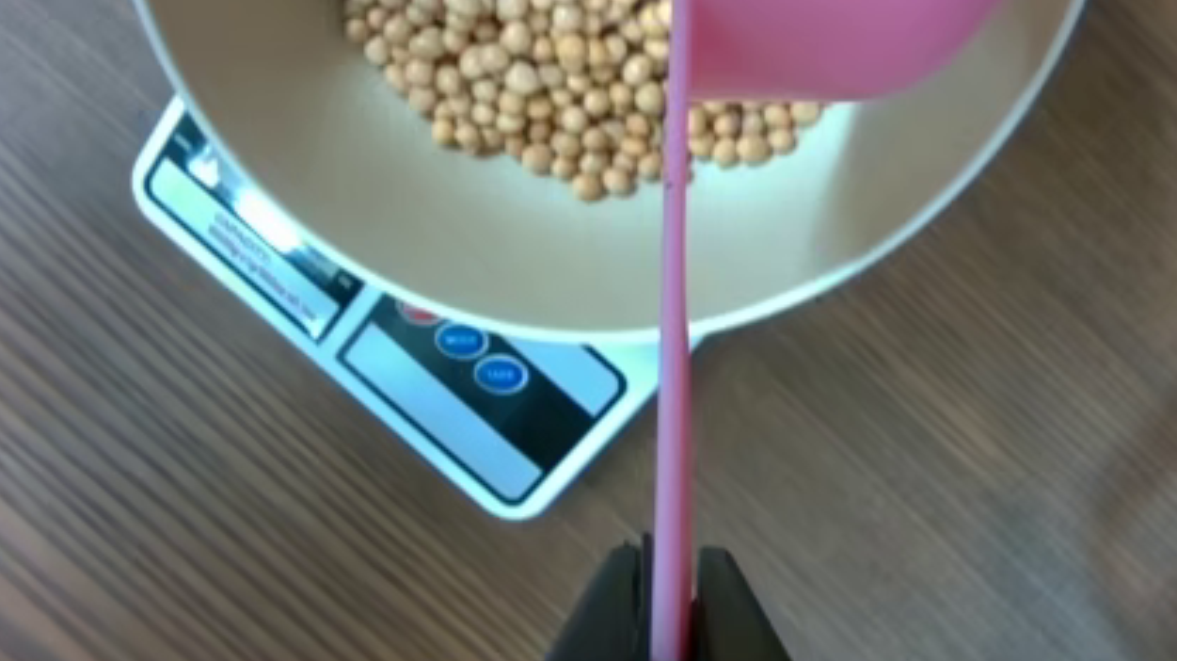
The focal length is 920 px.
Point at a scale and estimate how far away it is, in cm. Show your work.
Position in the image: (506, 408)
Opposite edges: (137, 203), (603, 445)
Size in the image = sqrt((603 - 137)^2 + (445 - 203)^2) = 525 px
Actual size ≈ 14.9 cm
Depth = focal length * actual size / size in the image = 920 * 14.9 / 525 = 26.1 cm
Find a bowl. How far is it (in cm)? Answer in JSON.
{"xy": [475, 241], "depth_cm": 18.5}
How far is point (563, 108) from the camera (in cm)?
20.8
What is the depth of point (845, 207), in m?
0.172
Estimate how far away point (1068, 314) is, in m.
0.252
